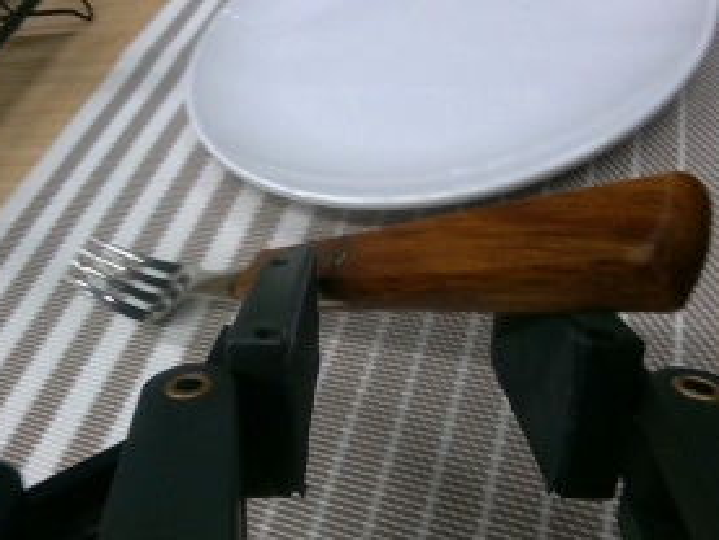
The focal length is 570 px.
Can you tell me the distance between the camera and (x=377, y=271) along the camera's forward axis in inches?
3.75

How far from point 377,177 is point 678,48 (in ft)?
0.347

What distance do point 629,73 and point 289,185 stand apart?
0.119 m

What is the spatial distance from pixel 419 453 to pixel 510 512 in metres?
0.025

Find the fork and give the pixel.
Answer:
(504, 242)

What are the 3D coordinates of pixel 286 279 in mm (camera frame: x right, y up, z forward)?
(-12, -1, 93)

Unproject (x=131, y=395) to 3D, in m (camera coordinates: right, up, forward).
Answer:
(-0.070, -0.039, 0.173)

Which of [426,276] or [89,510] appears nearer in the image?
[89,510]

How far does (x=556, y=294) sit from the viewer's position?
74 mm

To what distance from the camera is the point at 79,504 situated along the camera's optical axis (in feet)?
0.213

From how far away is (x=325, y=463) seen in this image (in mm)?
146

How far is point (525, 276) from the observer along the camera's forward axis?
0.249 feet

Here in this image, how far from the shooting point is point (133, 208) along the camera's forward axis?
0.225 metres

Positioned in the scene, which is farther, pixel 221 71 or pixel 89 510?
pixel 221 71

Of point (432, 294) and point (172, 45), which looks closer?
point (432, 294)

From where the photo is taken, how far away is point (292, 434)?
7.7cm

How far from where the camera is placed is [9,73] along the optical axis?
0.326 metres

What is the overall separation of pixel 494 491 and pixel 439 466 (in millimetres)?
14
